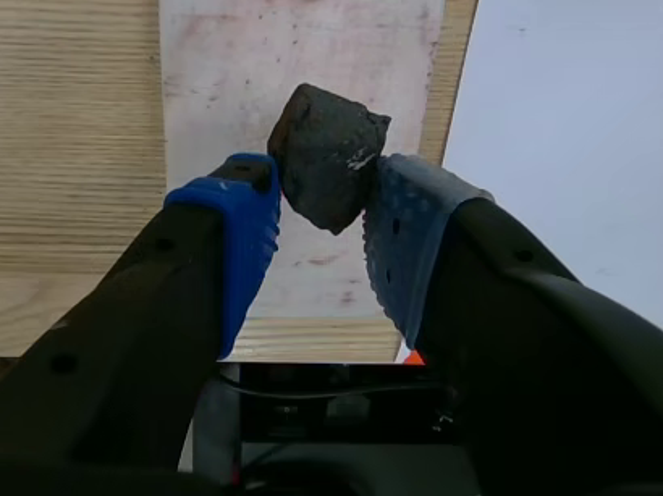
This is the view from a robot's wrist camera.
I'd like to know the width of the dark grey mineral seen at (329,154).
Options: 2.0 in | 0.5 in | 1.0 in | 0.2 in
1.0 in
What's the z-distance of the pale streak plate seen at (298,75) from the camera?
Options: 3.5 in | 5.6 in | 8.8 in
5.6 in
